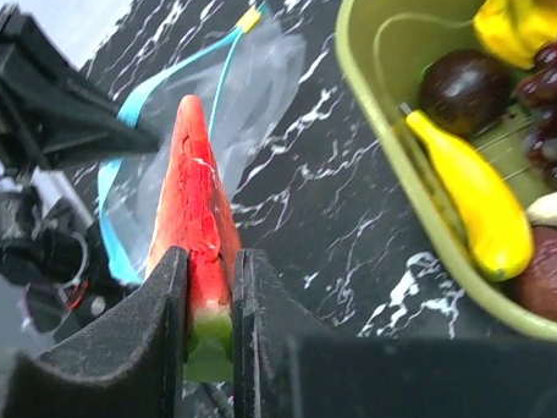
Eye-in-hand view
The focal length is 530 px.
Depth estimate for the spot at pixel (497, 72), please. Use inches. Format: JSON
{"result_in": 15.0}

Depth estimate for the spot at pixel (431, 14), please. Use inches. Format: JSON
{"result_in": 15.4}

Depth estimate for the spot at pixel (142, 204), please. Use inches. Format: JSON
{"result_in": 15.1}

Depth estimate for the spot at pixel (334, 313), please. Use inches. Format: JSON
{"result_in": 18.1}

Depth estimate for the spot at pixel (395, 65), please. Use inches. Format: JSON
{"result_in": 15.3}

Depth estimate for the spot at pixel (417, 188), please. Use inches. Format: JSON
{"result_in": 11.0}

